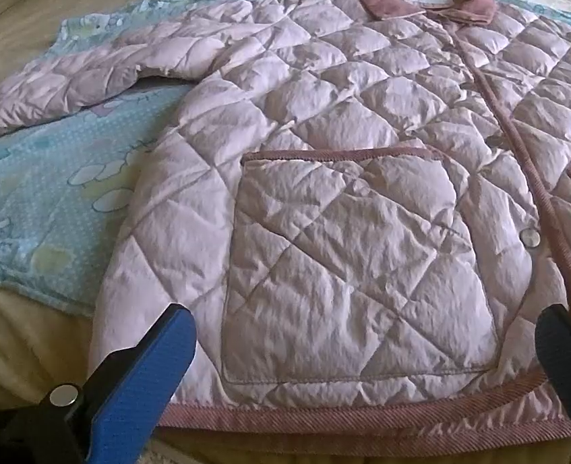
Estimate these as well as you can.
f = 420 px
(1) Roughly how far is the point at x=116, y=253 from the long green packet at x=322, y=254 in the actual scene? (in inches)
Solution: Not in this picture
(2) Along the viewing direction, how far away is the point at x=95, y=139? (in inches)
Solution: 15.4 in
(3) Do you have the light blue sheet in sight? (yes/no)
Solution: Yes
